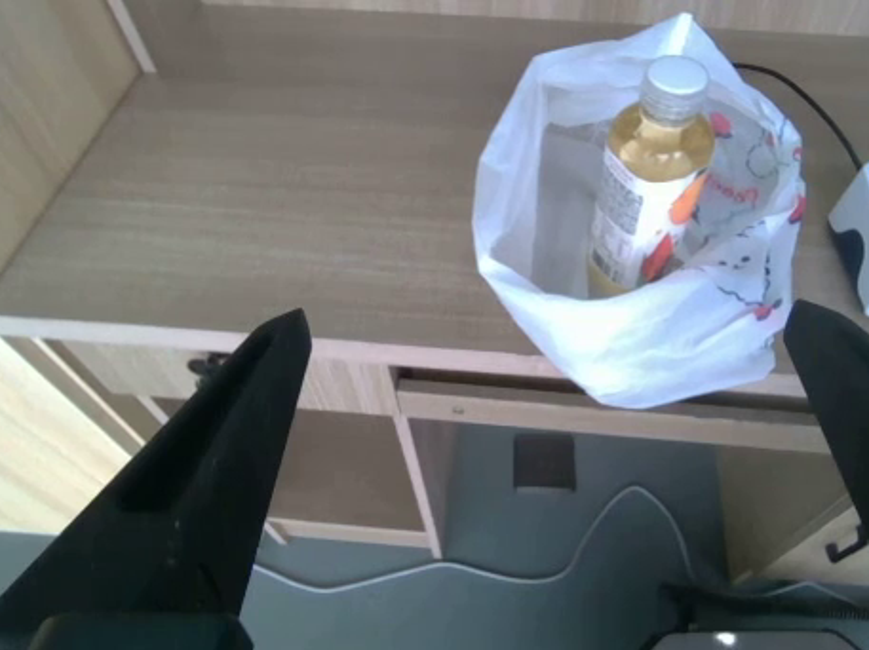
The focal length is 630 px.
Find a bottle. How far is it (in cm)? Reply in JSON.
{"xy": [662, 135], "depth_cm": 38.5}
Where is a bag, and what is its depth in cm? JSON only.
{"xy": [658, 344], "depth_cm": 39.2}
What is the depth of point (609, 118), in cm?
56.6
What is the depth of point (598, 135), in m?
0.580
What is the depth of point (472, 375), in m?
0.554
